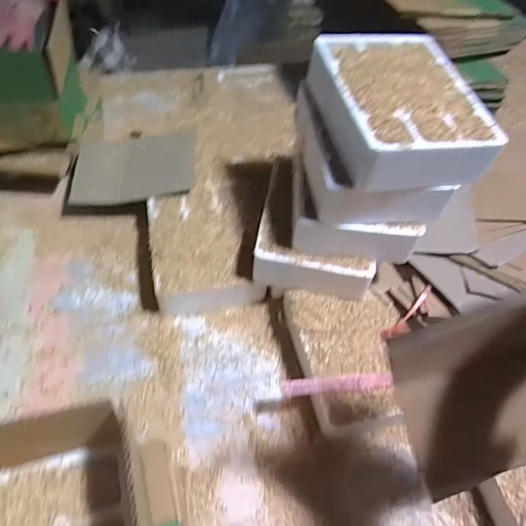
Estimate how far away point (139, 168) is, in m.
0.885
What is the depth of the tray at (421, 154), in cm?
62.1
